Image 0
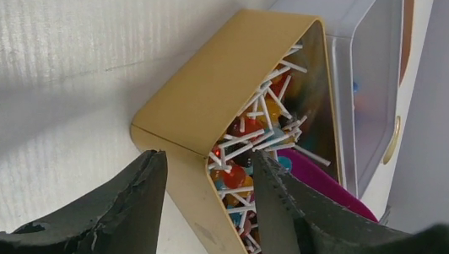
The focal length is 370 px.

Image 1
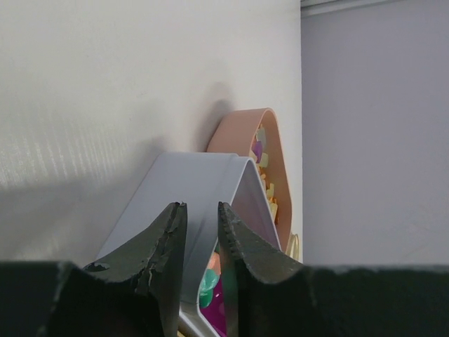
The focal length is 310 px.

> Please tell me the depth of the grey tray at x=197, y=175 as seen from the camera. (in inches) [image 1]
7.0 inches
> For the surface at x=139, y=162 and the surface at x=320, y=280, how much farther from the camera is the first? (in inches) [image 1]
5.9 inches
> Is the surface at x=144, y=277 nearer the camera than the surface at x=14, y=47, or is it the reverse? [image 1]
The surface at x=144, y=277
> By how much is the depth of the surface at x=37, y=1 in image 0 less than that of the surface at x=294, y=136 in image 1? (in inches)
19.4 inches
